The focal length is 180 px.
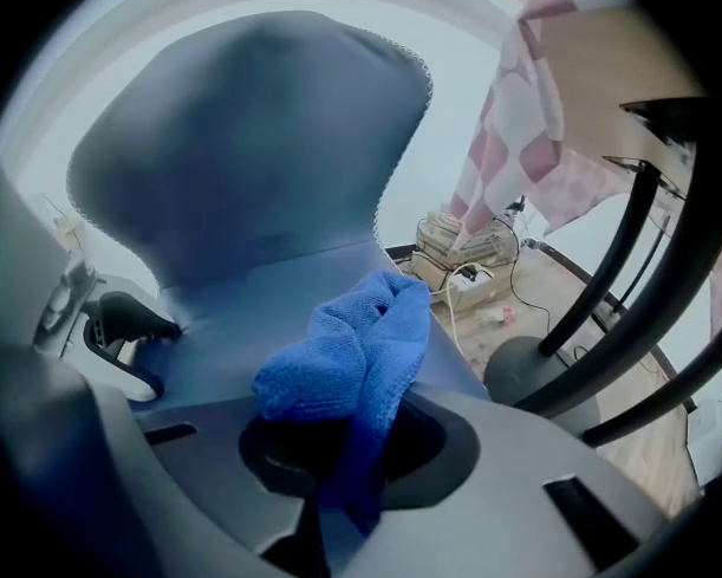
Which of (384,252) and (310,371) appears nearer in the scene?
(310,371)

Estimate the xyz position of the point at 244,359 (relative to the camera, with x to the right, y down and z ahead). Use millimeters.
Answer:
(-101, 62, 133)

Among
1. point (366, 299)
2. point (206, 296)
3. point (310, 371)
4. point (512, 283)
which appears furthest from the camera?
point (512, 283)

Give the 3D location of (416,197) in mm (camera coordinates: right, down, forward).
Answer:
(295, -484, 864)

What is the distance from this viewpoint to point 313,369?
2.70 inches

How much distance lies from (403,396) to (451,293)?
71.0 cm

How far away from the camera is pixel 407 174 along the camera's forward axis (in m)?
0.770

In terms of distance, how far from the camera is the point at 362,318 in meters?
0.105

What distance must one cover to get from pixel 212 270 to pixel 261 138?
191mm

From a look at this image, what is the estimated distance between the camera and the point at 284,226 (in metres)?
0.218

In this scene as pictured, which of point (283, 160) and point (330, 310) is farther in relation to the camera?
point (283, 160)

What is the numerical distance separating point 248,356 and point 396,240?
37.88 inches

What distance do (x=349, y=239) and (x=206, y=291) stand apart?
218 millimetres

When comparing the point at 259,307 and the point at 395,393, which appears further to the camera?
the point at 259,307

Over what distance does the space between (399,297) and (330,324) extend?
0.157 feet

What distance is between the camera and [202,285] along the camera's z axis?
21.1 centimetres

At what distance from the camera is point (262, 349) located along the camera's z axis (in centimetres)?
14.1

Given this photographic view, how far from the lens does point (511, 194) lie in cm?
16.3

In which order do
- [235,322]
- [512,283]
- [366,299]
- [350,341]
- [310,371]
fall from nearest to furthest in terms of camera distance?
[310,371]
[350,341]
[366,299]
[235,322]
[512,283]

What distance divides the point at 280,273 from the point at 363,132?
7.86 inches

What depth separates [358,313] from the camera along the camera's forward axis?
106 mm

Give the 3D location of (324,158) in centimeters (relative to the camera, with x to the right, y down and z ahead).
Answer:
(-4.3, -15.0, 17.7)

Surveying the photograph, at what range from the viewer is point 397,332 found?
0.327ft
